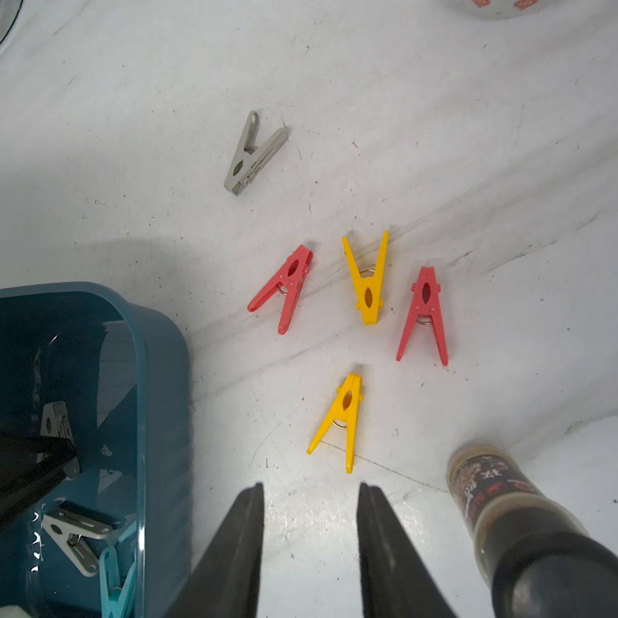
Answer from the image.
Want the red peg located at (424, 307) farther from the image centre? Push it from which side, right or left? Left
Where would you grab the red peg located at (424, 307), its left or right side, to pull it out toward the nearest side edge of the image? Right
